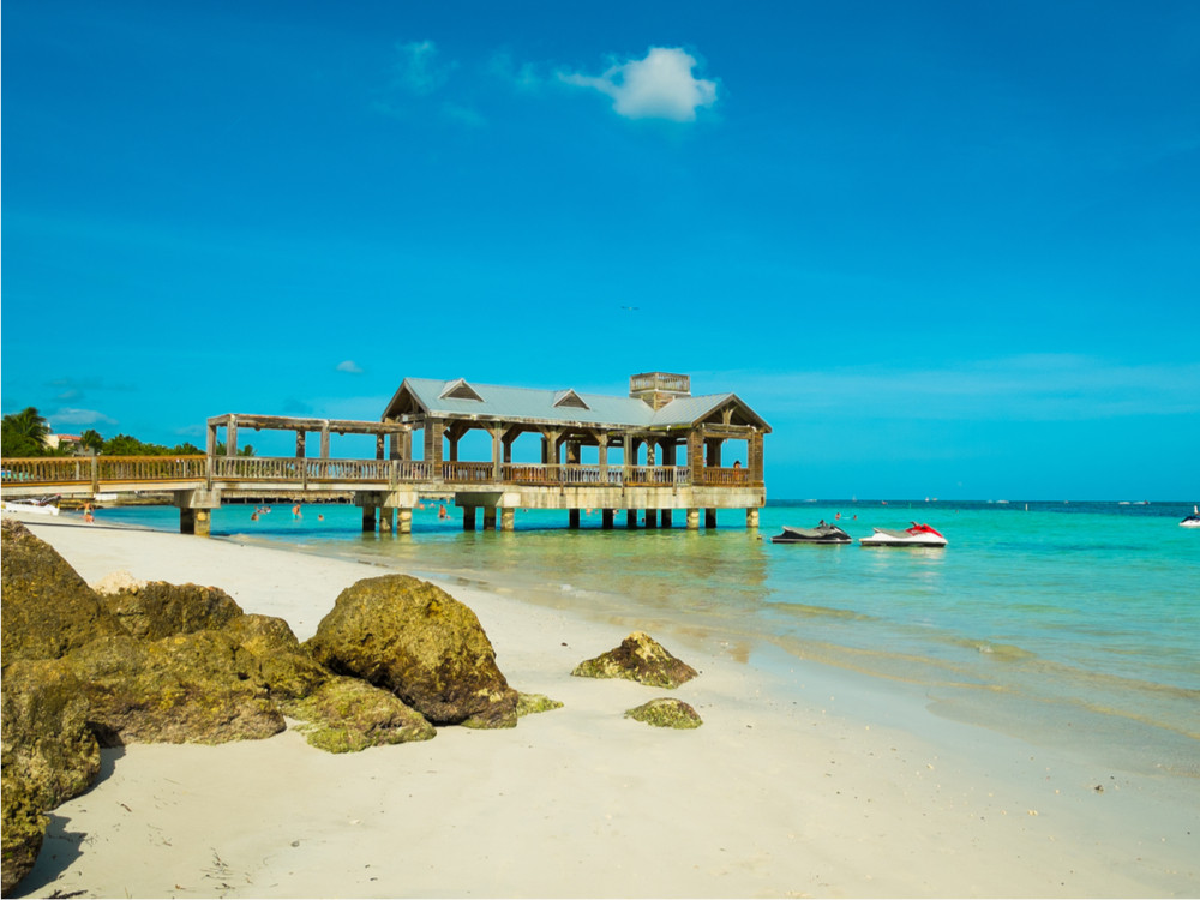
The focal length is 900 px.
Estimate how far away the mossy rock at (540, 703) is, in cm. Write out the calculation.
Endpoints: (516, 704), (563, 704)
Physical size ~ 39.0 cm
Size in the image = 563 - 516 = 47 px
Depth = focal length * physical size / size in the image = 900 * 39.0 / 47 = 746.8 cm
